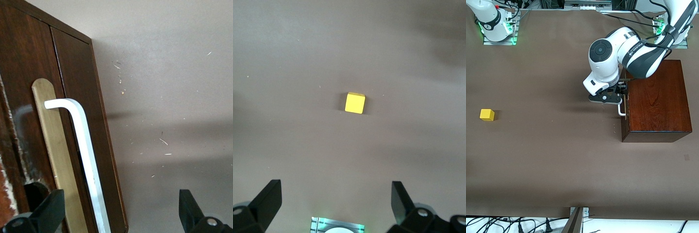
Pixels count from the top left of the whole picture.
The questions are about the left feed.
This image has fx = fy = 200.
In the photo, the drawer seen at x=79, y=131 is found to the left of the gripper.
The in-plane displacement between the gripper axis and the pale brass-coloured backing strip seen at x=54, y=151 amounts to 6 cm to the left and 4 cm up.
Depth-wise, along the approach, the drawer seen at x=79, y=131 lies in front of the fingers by 1 cm.
